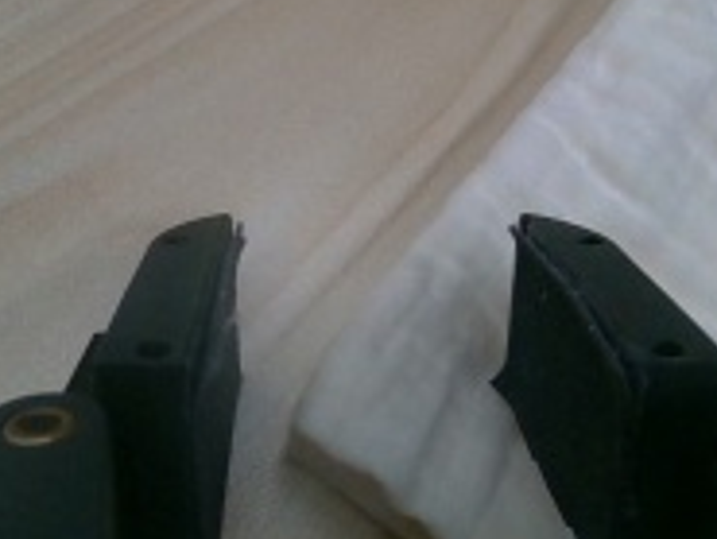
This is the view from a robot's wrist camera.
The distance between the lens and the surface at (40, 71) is 12.7 cm.
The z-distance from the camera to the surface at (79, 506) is 5.9 cm.
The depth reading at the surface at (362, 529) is 10.9 cm.
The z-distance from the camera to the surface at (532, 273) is 9.0 cm.
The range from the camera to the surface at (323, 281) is 12.3 cm.
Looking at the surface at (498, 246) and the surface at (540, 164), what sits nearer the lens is the surface at (498, 246).
